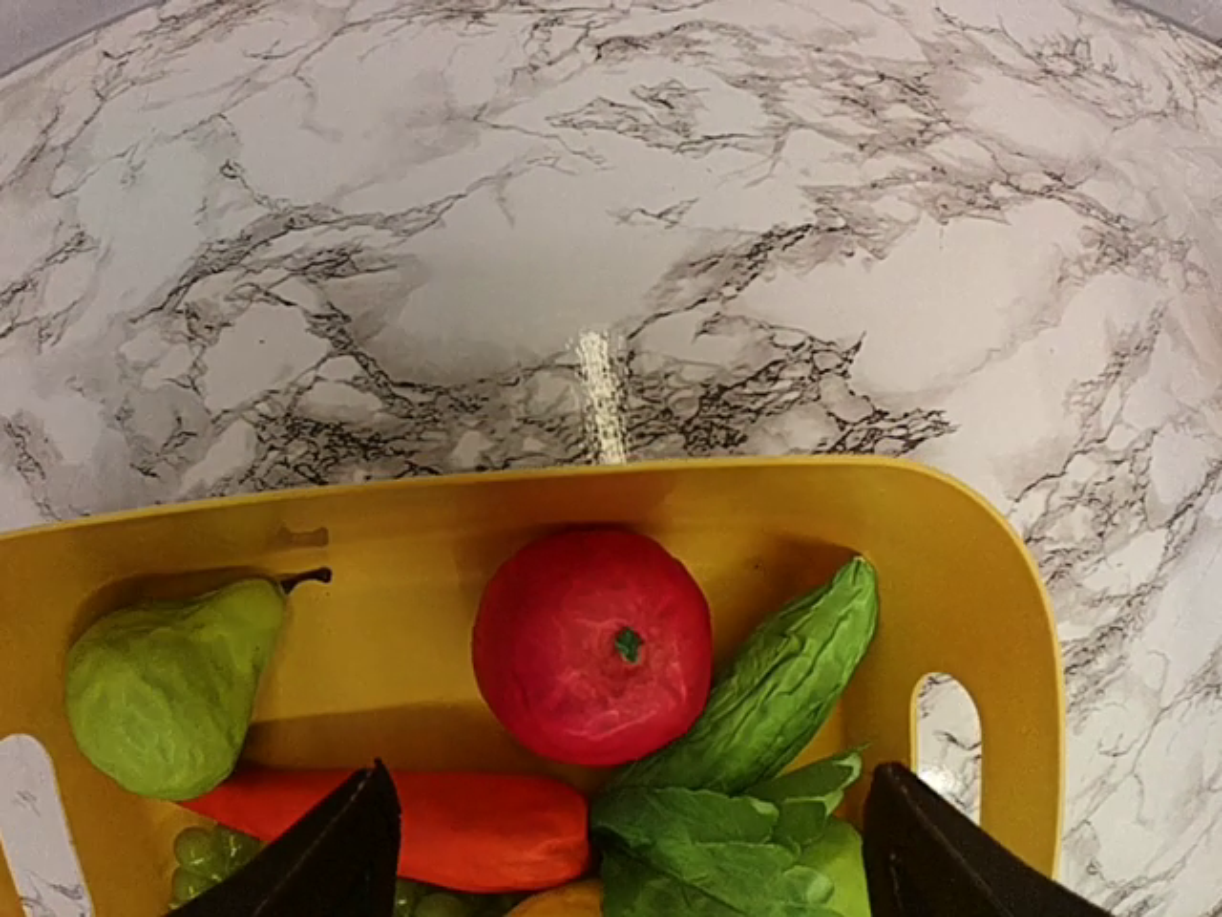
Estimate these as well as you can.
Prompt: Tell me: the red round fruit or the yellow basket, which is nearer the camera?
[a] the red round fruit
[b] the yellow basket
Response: [a]

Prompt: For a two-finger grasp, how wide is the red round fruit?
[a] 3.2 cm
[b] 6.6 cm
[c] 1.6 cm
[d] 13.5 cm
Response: [b]

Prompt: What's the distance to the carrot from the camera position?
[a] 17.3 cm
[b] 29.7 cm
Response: [a]

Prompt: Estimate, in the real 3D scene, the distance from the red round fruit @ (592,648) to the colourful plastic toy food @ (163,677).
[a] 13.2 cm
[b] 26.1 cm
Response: [a]

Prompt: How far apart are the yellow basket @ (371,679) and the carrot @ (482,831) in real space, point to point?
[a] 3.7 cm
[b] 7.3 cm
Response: [b]

